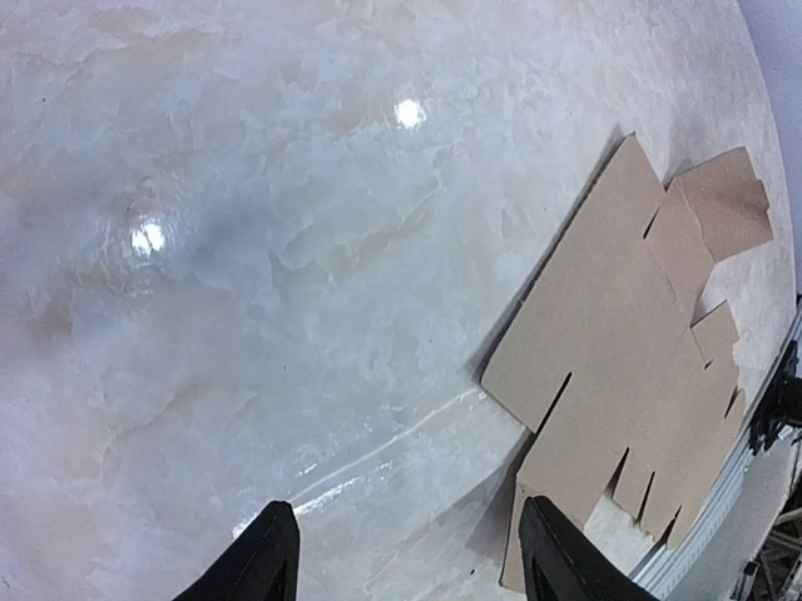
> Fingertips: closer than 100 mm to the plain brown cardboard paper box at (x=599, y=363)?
No.
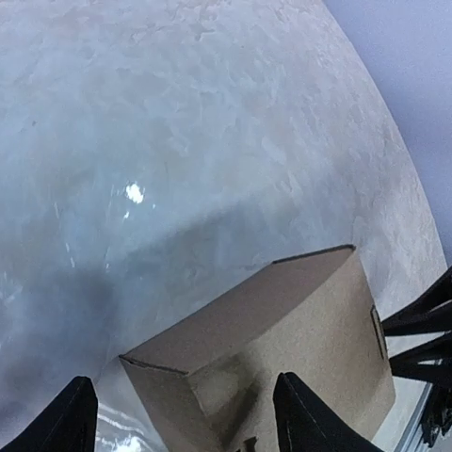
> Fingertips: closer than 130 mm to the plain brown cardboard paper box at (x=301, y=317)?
Yes.
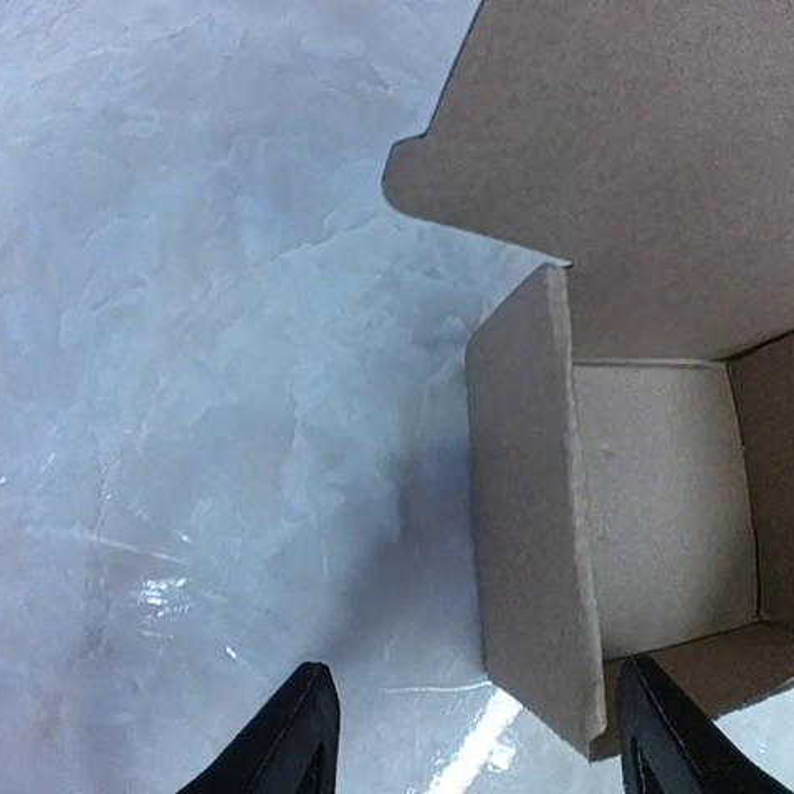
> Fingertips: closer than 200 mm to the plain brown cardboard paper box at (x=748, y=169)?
Yes.
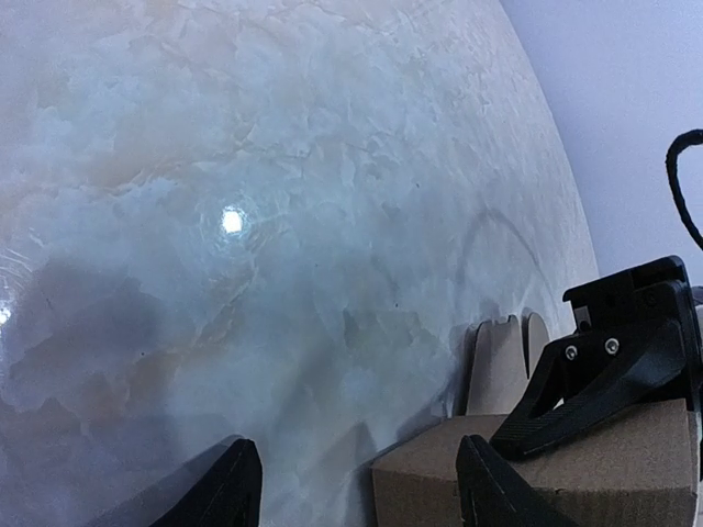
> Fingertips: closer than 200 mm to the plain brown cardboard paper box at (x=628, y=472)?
Yes.
